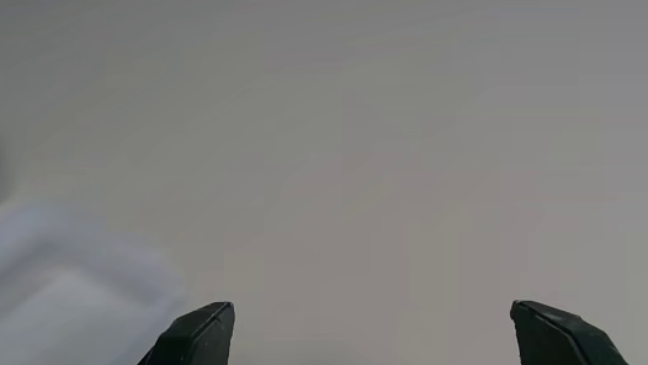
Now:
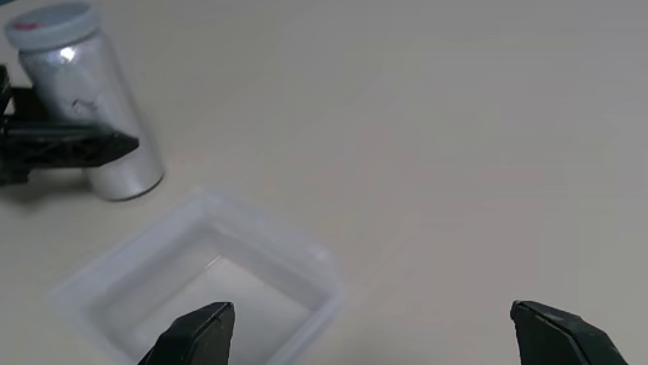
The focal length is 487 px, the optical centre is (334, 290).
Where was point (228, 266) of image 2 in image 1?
[69, 279]
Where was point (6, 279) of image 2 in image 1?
out of view
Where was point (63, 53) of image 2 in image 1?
out of view
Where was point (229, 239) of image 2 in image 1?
[69, 251]
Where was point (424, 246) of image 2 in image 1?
[265, 246]
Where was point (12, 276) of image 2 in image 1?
out of view
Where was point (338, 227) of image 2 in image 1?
[183, 234]
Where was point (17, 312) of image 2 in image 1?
out of view
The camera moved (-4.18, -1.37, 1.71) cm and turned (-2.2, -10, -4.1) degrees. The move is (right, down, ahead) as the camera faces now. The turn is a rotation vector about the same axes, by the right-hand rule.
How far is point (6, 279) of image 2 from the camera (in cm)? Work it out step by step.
Same point in image 1: out of view, so can't triangulate
Depth by eye ~ 31.8 cm
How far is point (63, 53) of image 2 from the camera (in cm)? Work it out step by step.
Same point in image 1: out of view, so can't triangulate
Depth by eye ~ 29.1 cm
